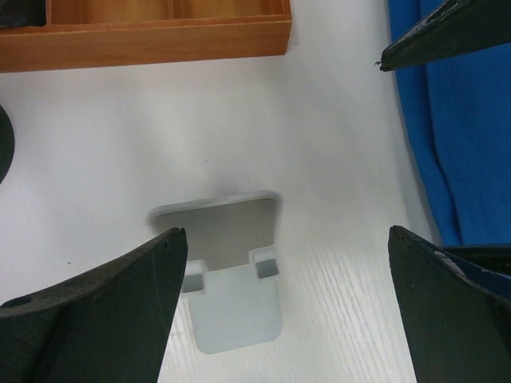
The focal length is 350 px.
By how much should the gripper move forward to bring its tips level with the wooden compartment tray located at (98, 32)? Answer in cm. 16.3
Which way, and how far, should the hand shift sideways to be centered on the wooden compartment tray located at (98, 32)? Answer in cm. 13.4 left
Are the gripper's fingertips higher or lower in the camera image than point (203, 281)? higher
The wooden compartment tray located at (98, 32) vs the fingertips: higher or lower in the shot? higher
